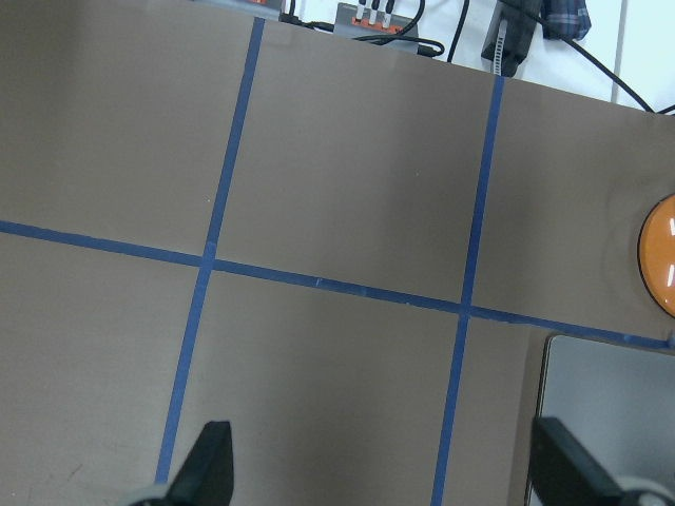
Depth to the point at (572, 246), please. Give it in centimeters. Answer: 48.4 centimeters
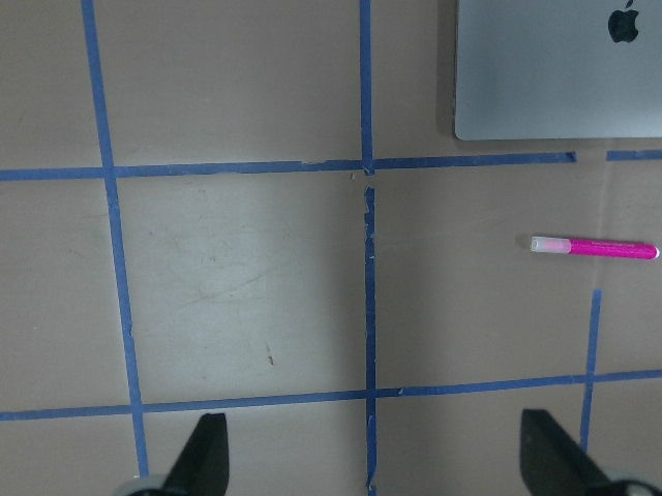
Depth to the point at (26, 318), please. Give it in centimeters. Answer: 46.6 centimeters
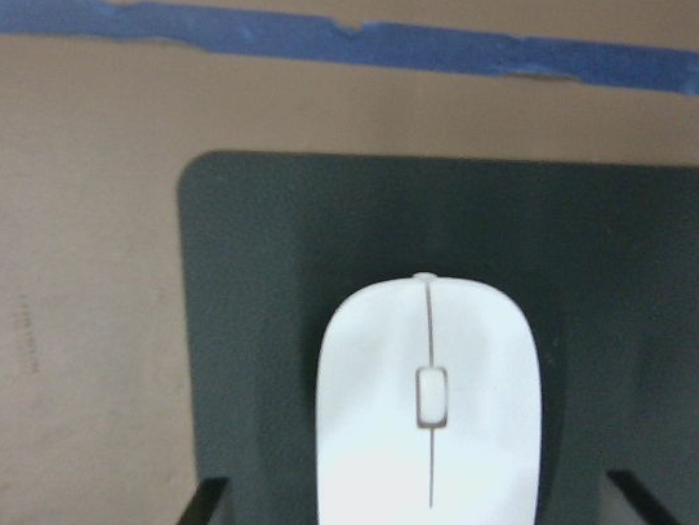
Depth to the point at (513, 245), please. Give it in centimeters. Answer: 17.9 centimeters
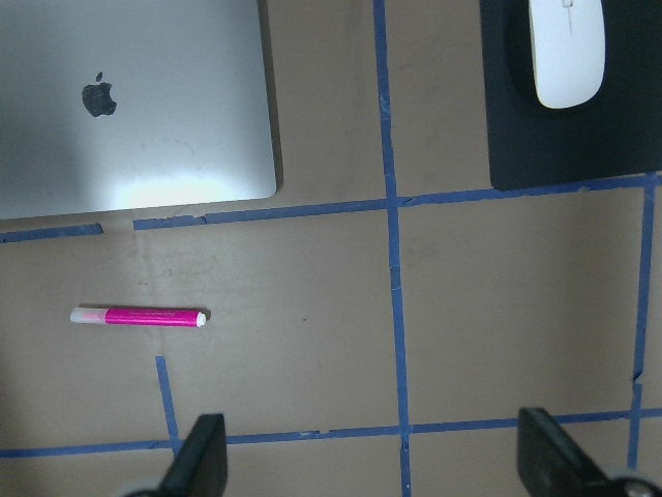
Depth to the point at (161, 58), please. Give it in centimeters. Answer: 42.6 centimeters
